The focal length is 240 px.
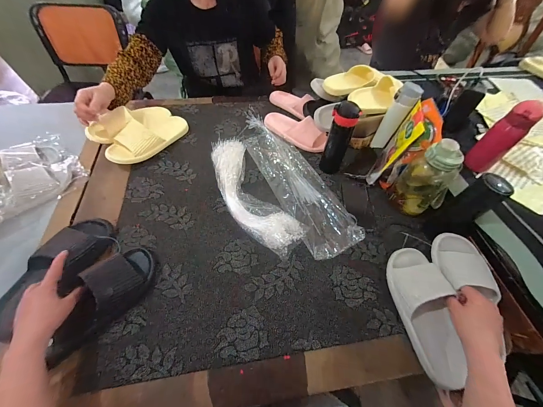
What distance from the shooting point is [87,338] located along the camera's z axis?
0.449 metres

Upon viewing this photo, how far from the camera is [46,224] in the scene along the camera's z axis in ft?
2.009

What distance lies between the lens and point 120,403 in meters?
0.413

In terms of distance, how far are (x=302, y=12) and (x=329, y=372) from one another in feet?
6.167

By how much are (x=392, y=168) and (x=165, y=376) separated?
2.420ft

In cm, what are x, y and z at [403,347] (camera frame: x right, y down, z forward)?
(26.6, 29.0, 48.2)

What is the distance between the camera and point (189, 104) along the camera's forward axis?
935mm

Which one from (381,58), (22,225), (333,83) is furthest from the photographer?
(381,58)

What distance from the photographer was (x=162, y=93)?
1.985 metres

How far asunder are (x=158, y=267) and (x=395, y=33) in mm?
1374

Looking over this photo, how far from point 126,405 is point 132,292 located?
0.189 m

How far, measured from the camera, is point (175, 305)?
0.504 metres

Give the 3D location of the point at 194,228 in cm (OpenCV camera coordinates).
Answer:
(-19.8, 6.3, 61.8)

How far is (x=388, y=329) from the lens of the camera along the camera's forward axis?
1.644 ft

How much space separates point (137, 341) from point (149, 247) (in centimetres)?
19.7

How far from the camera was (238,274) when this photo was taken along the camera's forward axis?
0.552 meters

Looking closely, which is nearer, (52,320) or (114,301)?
(52,320)

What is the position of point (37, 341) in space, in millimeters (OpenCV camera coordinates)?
(-371, 219, 380)

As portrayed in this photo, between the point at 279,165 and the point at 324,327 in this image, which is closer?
the point at 324,327

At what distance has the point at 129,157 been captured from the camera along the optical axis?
2.308 ft

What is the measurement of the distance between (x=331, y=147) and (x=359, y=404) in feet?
2.089

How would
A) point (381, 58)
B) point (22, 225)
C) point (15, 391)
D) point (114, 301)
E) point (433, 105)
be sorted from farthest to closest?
1. point (381, 58)
2. point (433, 105)
3. point (22, 225)
4. point (114, 301)
5. point (15, 391)

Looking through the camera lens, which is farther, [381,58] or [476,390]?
[381,58]
